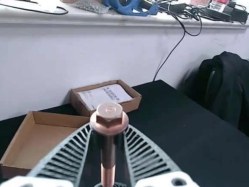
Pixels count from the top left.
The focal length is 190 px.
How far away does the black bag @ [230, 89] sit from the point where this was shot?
88.2 centimetres
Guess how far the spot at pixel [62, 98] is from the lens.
57.2 centimetres
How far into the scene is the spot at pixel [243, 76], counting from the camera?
95.5 centimetres
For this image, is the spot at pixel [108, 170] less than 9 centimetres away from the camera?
no
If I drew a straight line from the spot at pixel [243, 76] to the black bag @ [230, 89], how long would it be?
14.3 centimetres
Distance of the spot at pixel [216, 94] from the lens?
89.2 centimetres
